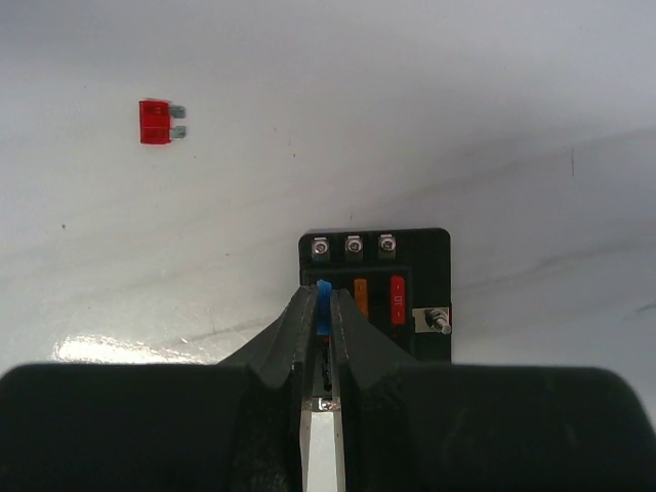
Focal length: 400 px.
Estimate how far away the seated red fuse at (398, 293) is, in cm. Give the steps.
Physical size ≈ 2.1 cm
Edges: (398, 275), (398, 324)
Size in the image = 324 − 275 = 49 px
Distance = focal length × physical size / size in the image = 400 × 2.1 / 49 = 17.1 cm
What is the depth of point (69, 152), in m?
0.180
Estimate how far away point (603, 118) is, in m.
0.190
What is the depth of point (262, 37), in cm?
17.8
